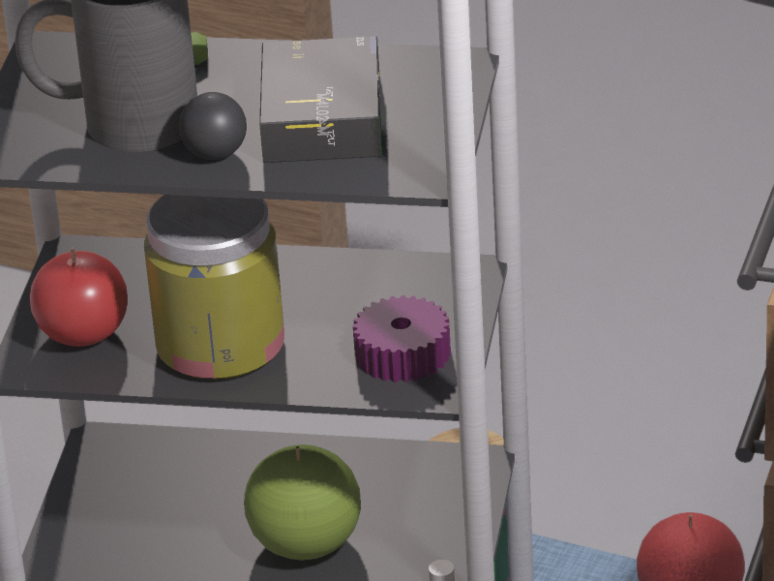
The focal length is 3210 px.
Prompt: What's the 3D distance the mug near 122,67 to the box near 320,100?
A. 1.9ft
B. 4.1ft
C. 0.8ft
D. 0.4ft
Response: D.

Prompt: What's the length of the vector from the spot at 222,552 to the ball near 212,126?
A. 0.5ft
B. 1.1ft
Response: B.

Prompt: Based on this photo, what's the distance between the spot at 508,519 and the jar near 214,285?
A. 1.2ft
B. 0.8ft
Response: A.

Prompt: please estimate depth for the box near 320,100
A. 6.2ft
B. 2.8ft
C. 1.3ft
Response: A.

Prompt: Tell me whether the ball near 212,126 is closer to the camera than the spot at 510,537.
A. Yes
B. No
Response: A.

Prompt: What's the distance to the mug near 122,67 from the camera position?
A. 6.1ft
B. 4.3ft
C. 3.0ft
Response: A.

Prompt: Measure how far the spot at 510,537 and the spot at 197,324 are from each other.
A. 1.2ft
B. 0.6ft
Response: A.

